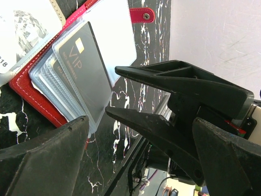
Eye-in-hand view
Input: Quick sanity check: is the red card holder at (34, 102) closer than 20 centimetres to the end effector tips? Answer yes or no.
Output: yes
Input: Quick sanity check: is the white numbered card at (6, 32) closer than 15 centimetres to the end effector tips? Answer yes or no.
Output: yes
